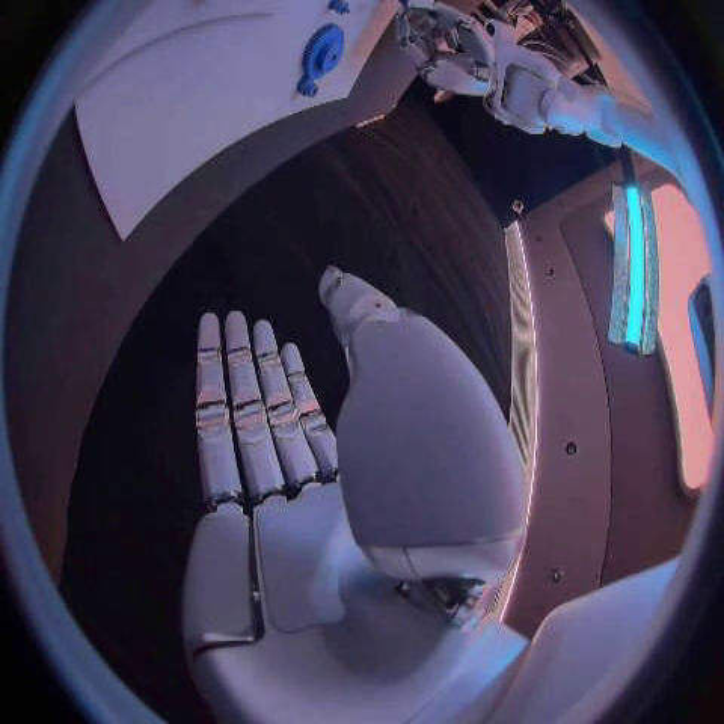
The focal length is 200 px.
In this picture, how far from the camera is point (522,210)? About 72.4 in
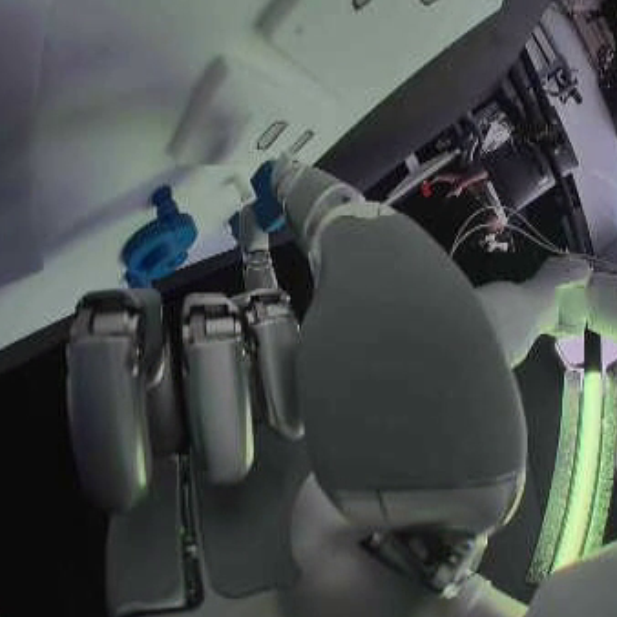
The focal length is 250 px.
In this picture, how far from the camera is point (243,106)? About 4.0 in
